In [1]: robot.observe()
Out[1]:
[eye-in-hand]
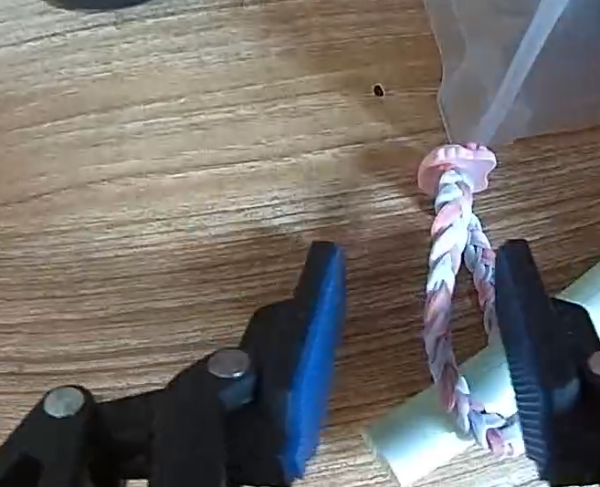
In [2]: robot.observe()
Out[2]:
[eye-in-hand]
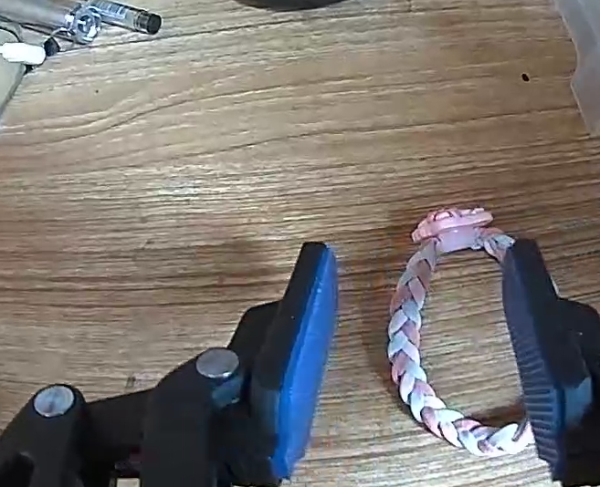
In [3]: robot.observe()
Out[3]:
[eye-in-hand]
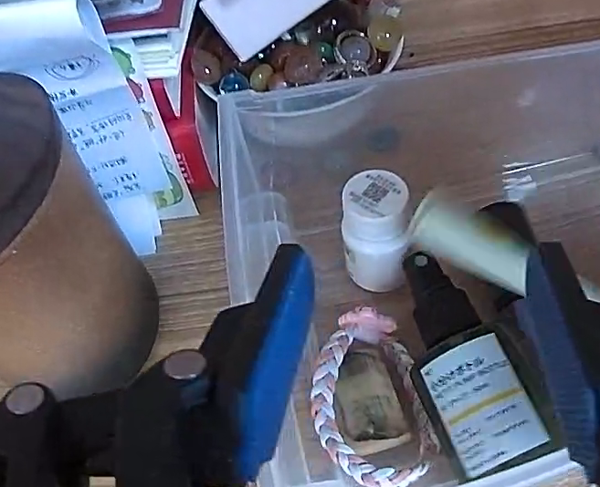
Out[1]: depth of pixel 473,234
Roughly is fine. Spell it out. thirteen centimetres
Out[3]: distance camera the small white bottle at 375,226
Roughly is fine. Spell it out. twenty centimetres
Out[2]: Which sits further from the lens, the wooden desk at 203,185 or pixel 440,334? the wooden desk at 203,185
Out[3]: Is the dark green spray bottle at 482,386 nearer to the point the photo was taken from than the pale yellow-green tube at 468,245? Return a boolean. true
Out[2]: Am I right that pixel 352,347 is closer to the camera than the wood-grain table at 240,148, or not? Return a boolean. true
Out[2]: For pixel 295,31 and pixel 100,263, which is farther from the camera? pixel 295,31
